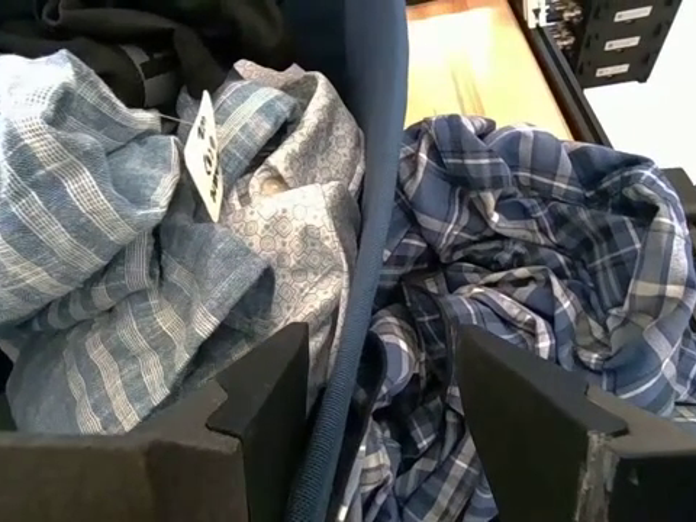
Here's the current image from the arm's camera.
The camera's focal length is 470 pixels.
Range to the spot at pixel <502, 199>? 23.7 cm
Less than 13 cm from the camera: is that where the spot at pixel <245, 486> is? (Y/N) Y
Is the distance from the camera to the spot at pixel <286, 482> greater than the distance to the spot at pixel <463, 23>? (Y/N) N
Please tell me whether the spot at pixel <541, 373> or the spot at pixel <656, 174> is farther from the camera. the spot at pixel <656, 174>
